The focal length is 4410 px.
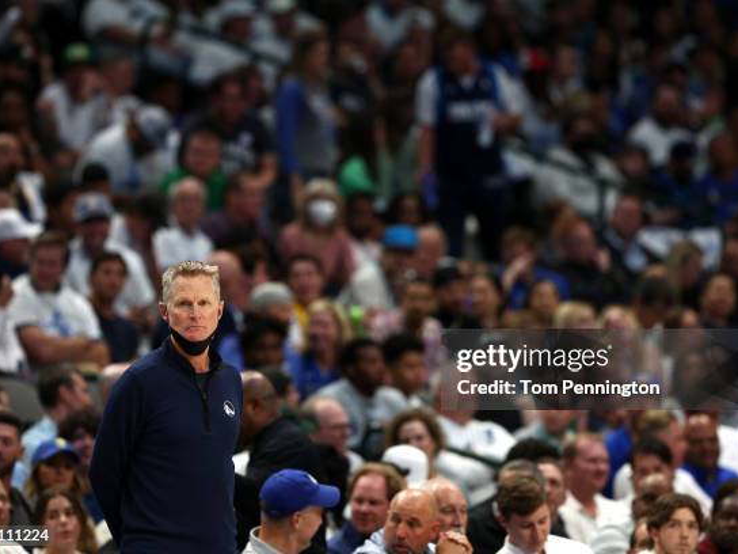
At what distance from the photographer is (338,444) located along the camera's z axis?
2458cm

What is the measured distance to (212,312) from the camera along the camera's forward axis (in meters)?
15.2

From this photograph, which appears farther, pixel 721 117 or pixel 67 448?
pixel 721 117

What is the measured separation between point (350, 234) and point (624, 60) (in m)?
10.8

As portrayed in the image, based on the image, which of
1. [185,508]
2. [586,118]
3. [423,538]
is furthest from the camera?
[586,118]

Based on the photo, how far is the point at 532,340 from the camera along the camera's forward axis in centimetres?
1973

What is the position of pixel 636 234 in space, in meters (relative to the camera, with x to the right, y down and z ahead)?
(2.25, -0.36, 36.97)

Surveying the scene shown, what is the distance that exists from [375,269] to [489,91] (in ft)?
11.8

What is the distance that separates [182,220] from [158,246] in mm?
256

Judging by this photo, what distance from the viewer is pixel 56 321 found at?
27.2 metres

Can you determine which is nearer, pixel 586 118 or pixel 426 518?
pixel 426 518

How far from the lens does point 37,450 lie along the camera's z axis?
2234 cm

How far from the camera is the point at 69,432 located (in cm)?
2270

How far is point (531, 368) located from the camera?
63.4ft

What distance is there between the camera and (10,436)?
2151 cm

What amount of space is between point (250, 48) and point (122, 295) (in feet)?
29.8

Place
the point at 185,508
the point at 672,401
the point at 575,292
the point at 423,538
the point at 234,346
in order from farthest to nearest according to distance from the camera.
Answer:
the point at 575,292 > the point at 234,346 > the point at 672,401 > the point at 423,538 > the point at 185,508

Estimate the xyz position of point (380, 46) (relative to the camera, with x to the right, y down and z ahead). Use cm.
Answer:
(11, -217, 4166)

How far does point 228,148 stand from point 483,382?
15.4m

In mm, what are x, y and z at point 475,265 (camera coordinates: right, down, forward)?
(827, -90, 34251)

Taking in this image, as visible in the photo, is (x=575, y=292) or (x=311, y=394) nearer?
(x=311, y=394)

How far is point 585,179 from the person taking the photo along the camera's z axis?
38720mm

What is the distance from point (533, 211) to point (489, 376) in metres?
18.0
